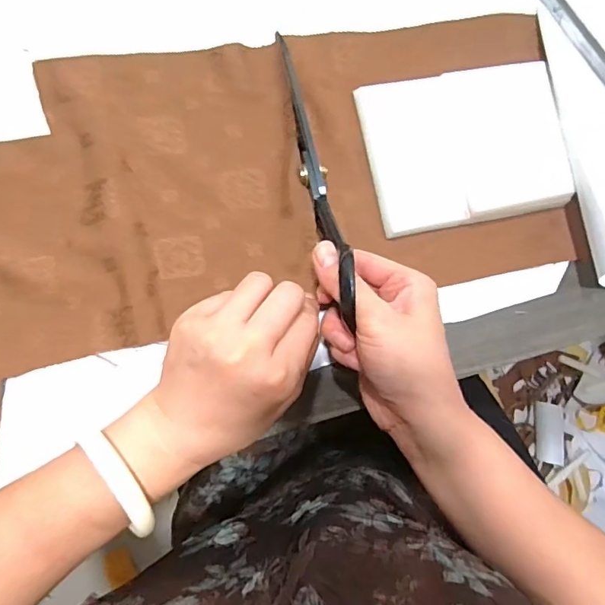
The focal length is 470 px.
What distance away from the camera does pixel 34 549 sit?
0.858 feet

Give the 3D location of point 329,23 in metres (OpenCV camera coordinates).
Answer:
(0.022, -0.220, 0.373)

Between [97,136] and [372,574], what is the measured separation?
328 millimetres

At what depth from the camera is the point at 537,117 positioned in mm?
377

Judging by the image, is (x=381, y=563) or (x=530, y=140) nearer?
(x=381, y=563)

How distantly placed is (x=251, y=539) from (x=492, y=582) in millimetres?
142

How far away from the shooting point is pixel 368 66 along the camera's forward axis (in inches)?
14.96

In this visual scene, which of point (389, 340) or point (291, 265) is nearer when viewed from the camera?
point (389, 340)

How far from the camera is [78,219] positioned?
1.089 ft

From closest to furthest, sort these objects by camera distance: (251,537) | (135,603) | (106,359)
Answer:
(135,603) < (251,537) < (106,359)

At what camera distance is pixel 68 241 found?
32.8 centimetres

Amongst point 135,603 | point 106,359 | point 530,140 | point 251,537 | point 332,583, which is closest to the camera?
point 332,583

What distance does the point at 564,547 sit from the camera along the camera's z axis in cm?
27.4

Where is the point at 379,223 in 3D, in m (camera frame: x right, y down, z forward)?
(0.060, -0.061, 0.366)

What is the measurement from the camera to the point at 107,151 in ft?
1.109

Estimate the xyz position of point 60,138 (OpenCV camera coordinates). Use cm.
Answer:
(-17.5, -11.8, 34.1)

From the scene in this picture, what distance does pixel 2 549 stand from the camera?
25.9cm

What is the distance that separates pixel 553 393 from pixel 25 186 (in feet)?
4.139

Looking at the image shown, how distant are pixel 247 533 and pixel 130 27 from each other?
1.250 ft

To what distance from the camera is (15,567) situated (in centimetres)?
25.8

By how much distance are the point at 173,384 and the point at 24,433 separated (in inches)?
5.12

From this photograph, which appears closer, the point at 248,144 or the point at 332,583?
the point at 332,583

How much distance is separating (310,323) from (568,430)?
1.207m
